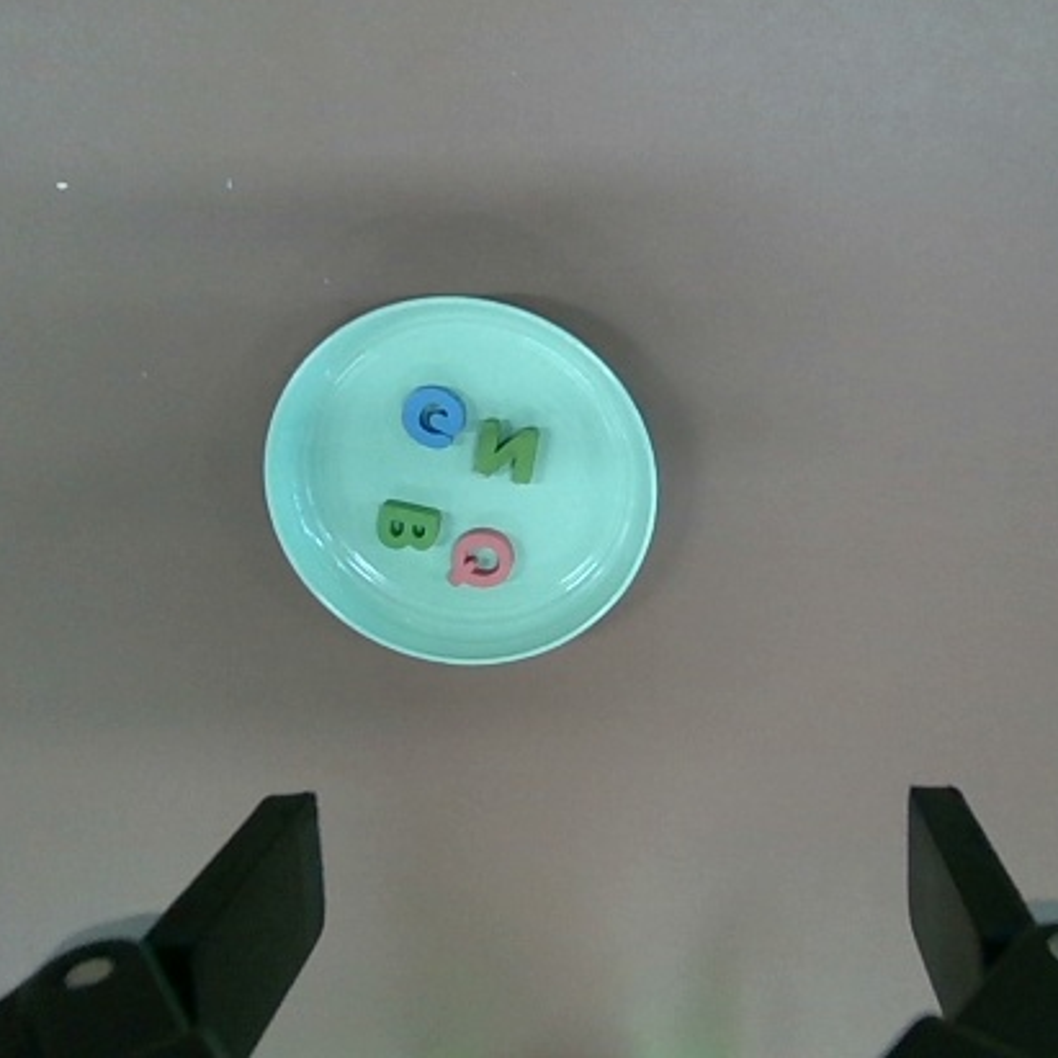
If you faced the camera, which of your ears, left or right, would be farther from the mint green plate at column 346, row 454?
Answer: Left
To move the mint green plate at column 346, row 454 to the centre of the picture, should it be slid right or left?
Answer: Right
